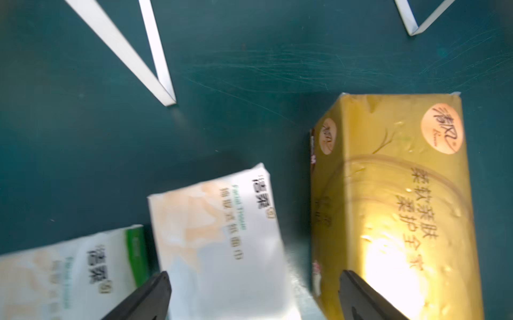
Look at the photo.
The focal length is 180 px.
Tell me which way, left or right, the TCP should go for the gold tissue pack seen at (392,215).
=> Right
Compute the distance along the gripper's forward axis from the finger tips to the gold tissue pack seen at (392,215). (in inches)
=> Around 0.9 in
